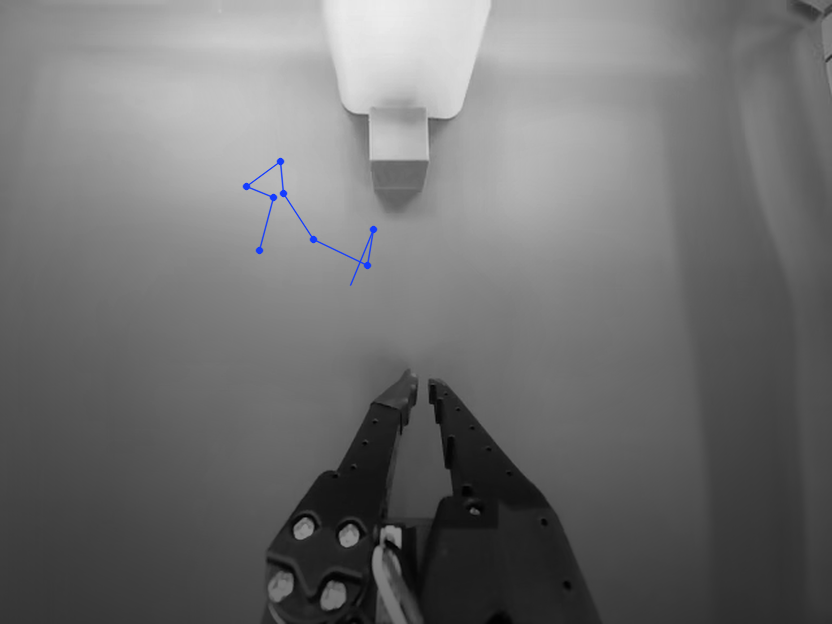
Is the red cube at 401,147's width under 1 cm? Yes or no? no
